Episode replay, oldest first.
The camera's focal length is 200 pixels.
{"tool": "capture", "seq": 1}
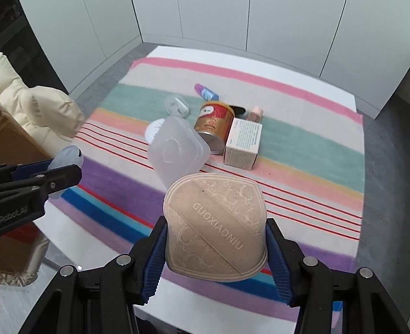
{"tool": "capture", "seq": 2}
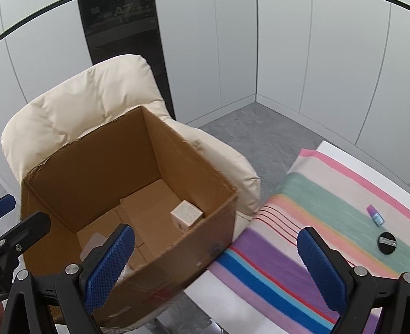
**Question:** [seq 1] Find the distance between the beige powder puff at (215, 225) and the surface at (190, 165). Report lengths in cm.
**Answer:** about 15 cm

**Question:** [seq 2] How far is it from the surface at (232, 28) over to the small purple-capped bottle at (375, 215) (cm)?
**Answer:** about 128 cm

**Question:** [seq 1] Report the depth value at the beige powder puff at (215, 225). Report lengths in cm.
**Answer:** about 11 cm

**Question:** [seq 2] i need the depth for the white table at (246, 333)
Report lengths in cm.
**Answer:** about 23 cm

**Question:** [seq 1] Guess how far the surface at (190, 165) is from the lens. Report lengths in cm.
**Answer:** about 26 cm

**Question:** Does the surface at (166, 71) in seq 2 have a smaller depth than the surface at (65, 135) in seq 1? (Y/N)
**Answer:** N

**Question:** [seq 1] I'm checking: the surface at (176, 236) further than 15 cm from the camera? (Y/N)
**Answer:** N

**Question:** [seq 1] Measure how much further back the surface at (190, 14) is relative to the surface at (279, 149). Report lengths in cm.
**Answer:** about 69 cm

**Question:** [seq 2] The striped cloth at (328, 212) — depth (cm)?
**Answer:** about 36 cm

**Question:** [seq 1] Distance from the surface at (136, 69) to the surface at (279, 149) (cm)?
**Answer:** about 39 cm

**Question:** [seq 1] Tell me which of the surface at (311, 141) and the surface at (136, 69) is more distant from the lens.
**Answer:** the surface at (136, 69)

